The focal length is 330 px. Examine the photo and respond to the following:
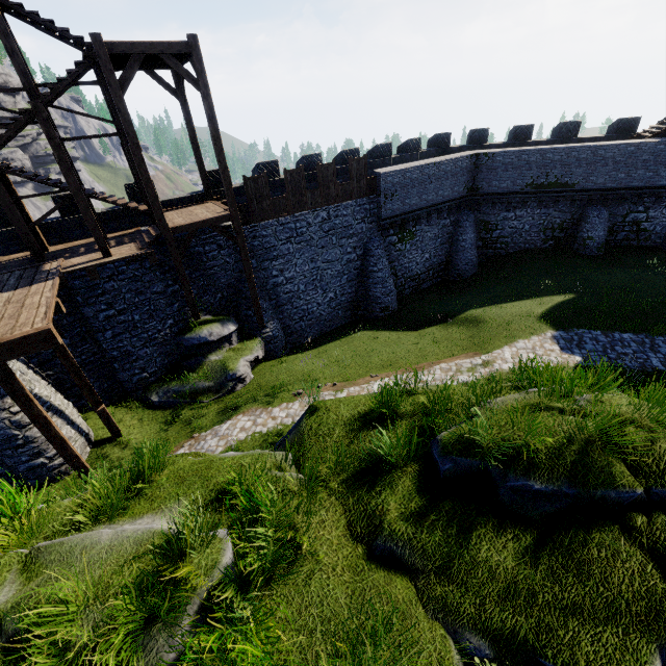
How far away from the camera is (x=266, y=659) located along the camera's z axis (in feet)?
11.6

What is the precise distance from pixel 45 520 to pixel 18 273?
38.8ft

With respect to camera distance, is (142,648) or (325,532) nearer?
(142,648)

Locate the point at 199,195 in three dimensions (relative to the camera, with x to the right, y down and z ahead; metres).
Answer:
(-7.18, -7.41, 17.89)

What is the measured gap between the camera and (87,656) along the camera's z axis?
341 cm

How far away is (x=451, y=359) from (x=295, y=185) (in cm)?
1154

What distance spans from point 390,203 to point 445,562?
63.0 feet

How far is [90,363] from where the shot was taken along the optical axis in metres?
13.8

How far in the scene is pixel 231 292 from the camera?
691 inches

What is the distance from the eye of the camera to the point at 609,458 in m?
4.56

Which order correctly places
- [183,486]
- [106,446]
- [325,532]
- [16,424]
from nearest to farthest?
[325,532], [183,486], [16,424], [106,446]

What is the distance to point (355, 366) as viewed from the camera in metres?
16.7

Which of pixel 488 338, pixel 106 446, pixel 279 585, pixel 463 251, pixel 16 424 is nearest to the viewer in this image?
pixel 279 585

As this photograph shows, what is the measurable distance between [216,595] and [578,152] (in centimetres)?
2790

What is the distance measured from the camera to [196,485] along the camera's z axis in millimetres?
5426

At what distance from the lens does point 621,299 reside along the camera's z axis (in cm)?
1783

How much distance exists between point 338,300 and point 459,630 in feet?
61.5

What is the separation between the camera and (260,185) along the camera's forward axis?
16.0 metres

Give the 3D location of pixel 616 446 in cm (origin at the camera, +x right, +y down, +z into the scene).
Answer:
(395, 159, 464)

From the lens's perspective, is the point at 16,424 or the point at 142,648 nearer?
the point at 142,648

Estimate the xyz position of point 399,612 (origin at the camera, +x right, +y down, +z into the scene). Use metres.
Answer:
(0.81, 3.42, 4.07)

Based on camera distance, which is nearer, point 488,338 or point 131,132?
point 131,132

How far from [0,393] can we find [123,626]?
1048cm
